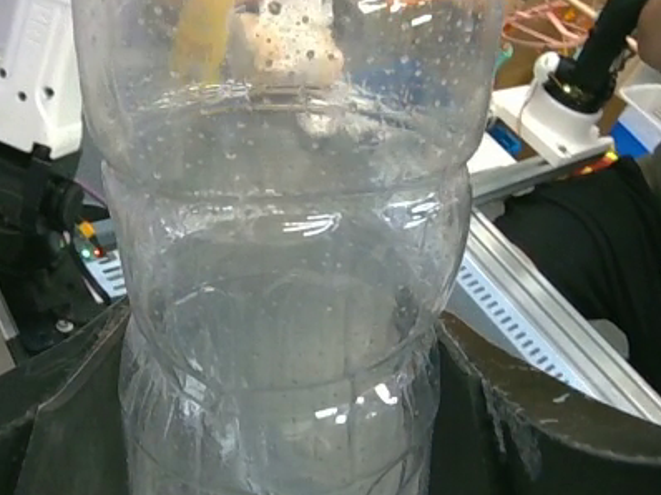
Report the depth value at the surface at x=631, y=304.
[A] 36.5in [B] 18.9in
[A]
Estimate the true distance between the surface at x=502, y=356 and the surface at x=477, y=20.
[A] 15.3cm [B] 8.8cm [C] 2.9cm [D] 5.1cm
[D]
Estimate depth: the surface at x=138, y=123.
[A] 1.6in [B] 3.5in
[B]
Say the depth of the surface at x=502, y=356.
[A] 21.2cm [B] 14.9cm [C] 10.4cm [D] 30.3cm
[C]
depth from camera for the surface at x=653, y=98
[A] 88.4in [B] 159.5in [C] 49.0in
[A]
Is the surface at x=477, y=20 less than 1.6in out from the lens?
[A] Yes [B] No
[B]
